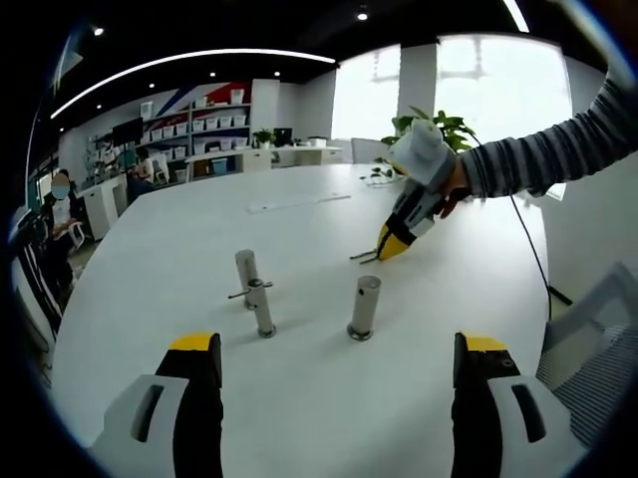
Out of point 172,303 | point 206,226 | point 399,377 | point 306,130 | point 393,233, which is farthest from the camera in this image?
point 306,130

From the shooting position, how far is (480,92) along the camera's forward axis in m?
1.547

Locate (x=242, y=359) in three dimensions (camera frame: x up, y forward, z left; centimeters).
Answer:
(-10.4, 15.7, 8.0)

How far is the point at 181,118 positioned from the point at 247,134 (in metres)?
1.821

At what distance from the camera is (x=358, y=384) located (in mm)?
146

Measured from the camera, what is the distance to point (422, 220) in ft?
0.822

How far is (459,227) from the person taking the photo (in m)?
0.470

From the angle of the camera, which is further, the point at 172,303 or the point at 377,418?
the point at 172,303

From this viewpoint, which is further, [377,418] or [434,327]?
[434,327]

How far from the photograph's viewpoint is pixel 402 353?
0.572 feet

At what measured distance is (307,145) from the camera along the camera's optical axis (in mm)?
3609

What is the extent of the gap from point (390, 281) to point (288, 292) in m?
0.133

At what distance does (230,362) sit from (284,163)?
4608 mm

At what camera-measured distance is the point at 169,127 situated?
3.147 m

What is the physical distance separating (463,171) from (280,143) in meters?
3.764

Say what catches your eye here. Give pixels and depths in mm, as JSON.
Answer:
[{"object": "potted plant", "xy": [454, 129], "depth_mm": 661}]

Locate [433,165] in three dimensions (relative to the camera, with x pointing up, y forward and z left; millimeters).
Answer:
(90, 211, -116)

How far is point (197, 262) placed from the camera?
0.915ft
